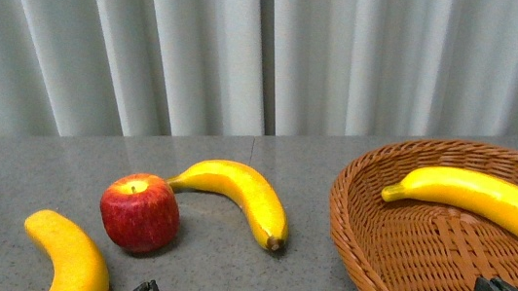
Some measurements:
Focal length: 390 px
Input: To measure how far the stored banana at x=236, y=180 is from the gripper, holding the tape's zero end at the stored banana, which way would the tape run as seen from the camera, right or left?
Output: Right.
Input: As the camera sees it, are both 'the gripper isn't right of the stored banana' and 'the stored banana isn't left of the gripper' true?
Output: No.
